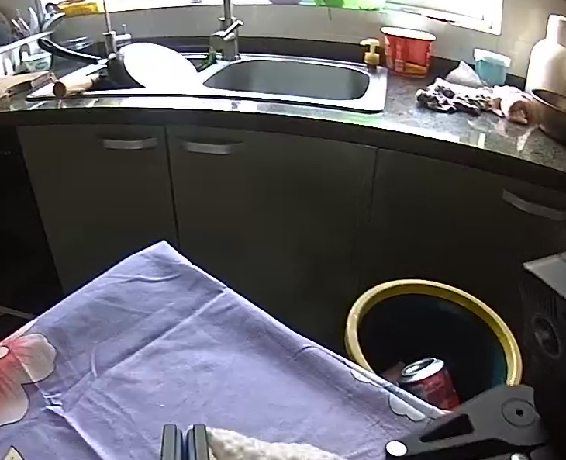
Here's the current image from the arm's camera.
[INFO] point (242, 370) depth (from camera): 44 centimeters
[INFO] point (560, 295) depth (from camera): 13 centimeters
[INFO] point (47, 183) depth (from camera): 106 centimeters
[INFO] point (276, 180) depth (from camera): 91 centimeters
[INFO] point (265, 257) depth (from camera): 102 centimeters
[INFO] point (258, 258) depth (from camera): 102 centimeters
